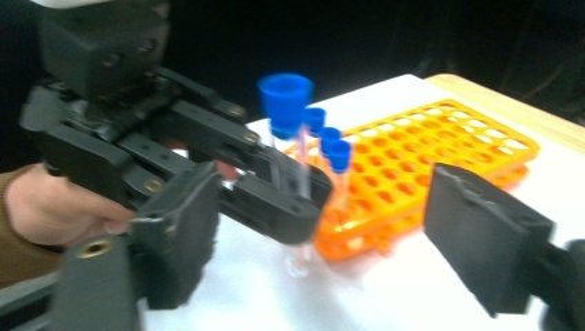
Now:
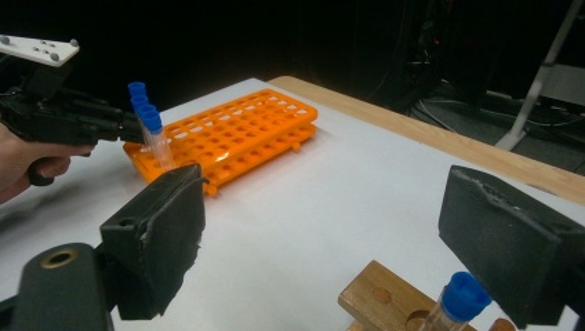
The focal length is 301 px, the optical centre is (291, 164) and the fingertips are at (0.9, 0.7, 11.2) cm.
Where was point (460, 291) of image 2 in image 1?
out of view
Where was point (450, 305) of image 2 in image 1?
out of view
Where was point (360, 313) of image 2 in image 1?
out of view
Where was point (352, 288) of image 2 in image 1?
out of view
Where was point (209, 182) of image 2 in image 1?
[381, 236]
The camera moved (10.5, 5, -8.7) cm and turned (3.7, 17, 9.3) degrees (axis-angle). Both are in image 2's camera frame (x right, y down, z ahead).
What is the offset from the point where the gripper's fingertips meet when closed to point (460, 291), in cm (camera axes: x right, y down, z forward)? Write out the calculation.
In image 1: out of view, so can't triangulate
Depth ≈ 12.7 cm
Right of the camera = (x − centre x) × depth / focal length = (460 − 291) × 12.7 / 301 = 7.1 cm
Down from the camera = (y − centre y) × depth / focal length = (291 − 164) × 12.7 / 301 = 5.4 cm
From the fingertips = (right, down, depth) − fingertips = (7.1, 5.4, 12.7) − (0.9, 0.7, 11.2) = (6.2, 4.7, 1.5) cm
If I closed now, would that point be between the fingertips? no
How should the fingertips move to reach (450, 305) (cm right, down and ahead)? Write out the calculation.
In image 1: out of view, so can't triangulate
Depth ≈ 13.1 cm
Right of the camera = (x − centre x) × depth / focal length = (450 − 291) × 13.1 / 301 = 6.9 cm
Down from the camera = (y − centre y) × depth / focal length = (305 − 164) × 13.1 / 301 = 6.1 cm
From the fingertips = (right, down, depth) − fingertips = (6.9, 6.1, 13.1) − (0.9, 0.7, 11.2) = (6.0, 5.4, 1.9) cm
If I closed now, would that point be between the fingertips? no
